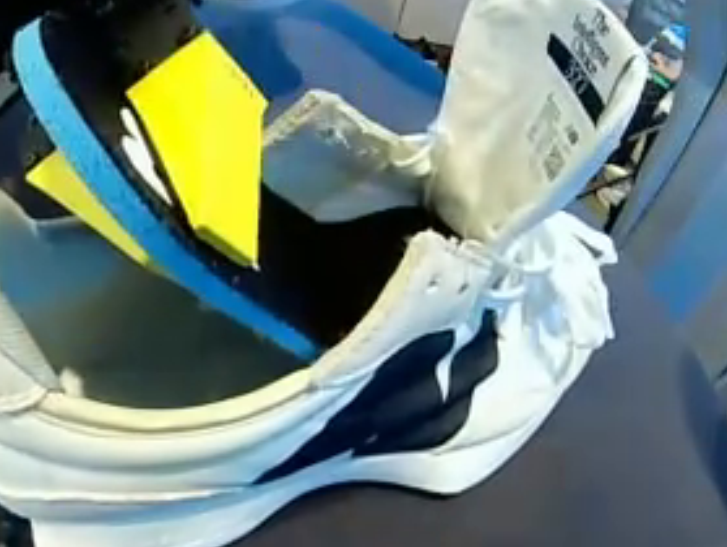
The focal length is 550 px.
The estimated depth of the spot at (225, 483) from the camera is 12.7 centimeters.
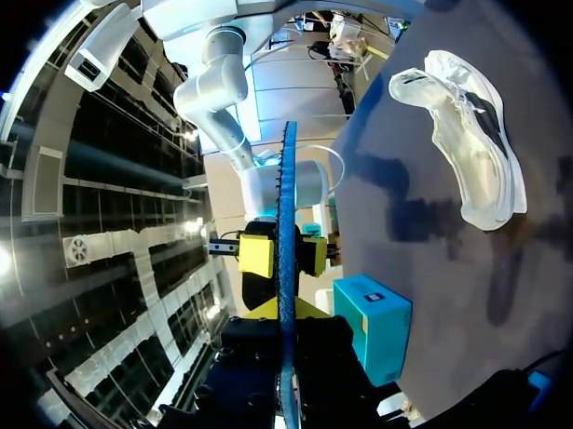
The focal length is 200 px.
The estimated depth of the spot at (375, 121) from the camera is 51.7 centimeters.
